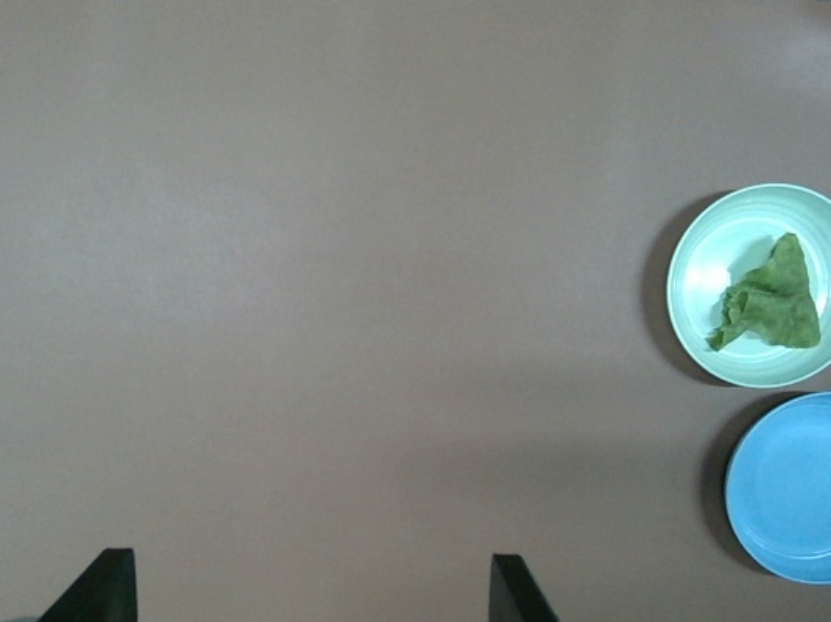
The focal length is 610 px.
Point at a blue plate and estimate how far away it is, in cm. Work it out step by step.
Location: (791, 489)
Edge pixels: (784, 403), (784, 577)
Apparent span = 577 - 403 = 174 px
Physical span ≈ 18.0 cm
Distance from the camera = focal length · physical span / apparent span = 610 · 18.0 / 174 = 63.1 cm
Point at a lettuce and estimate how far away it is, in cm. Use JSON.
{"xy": [771, 299], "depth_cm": 58.7}
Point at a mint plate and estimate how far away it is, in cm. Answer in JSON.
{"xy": [699, 279], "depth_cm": 59.9}
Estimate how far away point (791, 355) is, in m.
0.603
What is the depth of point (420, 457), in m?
0.623
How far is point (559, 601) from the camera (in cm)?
63.5
